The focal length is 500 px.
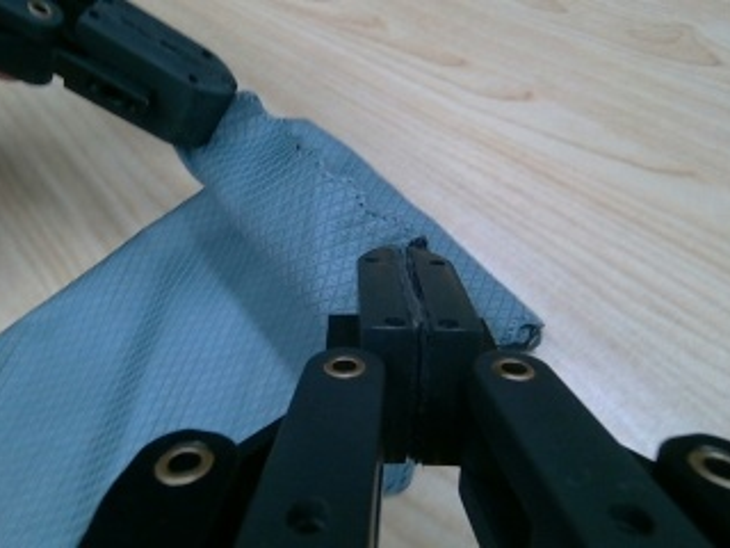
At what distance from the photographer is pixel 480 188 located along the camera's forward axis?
0.574 ft

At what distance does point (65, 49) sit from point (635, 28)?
0.717 ft

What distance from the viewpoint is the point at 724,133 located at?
7.06 inches

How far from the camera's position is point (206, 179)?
0.147m

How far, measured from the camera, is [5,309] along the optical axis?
0.164m

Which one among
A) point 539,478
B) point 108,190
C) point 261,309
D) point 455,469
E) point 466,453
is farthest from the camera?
point 108,190

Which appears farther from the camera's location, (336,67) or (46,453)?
(336,67)

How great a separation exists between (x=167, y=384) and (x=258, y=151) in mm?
69

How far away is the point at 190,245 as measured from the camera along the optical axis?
17.1cm

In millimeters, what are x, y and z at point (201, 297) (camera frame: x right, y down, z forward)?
(-53, 8, 160)

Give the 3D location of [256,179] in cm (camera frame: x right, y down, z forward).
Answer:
(-2.9, -2.6, 13.4)

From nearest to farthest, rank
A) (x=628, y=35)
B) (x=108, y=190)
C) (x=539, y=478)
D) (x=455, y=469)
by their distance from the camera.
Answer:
(x=539, y=478), (x=455, y=469), (x=108, y=190), (x=628, y=35)

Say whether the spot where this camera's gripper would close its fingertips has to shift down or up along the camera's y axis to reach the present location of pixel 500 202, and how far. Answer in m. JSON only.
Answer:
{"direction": "up", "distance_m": 0.031}

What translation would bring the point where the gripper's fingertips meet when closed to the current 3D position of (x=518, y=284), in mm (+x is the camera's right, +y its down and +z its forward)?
(40, -3, 41)

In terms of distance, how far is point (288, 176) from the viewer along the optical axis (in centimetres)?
13.0

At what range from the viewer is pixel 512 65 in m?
0.208

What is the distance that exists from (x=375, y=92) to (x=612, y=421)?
0.490 feet

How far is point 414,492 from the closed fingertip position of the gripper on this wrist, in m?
0.050

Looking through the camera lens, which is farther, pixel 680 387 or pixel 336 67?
pixel 336 67

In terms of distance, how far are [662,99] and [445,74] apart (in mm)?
84

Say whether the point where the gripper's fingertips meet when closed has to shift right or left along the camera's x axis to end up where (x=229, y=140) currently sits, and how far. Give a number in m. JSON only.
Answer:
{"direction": "left", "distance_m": 0.046}

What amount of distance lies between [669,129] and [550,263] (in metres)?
0.078

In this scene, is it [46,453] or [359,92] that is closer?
[46,453]

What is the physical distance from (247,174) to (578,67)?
0.491ft

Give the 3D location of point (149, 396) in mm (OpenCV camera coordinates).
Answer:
(-61, 34, 139)

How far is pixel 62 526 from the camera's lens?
0.127 m

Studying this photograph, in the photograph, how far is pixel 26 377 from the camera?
5.92 inches
